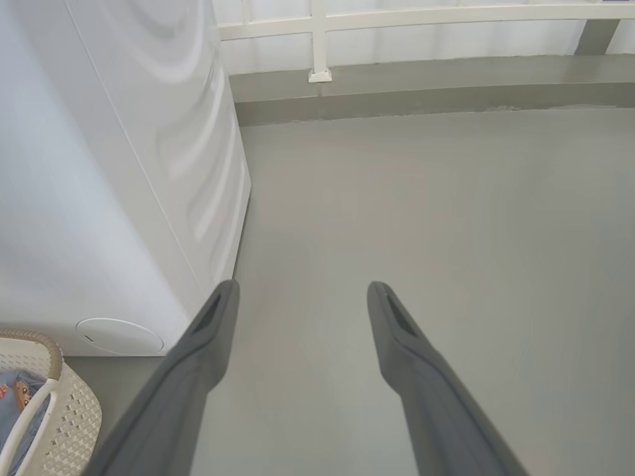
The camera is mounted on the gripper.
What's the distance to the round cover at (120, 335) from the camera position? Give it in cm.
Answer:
approximately 39.8 centimetres
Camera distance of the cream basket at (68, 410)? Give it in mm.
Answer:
approximately 327 millimetres
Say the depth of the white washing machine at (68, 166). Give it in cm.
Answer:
approximately 22.7 centimetres
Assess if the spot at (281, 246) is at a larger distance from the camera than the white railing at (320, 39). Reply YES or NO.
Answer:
NO
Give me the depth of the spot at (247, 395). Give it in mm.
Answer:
approximately 433 millimetres
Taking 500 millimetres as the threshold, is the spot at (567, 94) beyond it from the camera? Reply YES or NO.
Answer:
YES
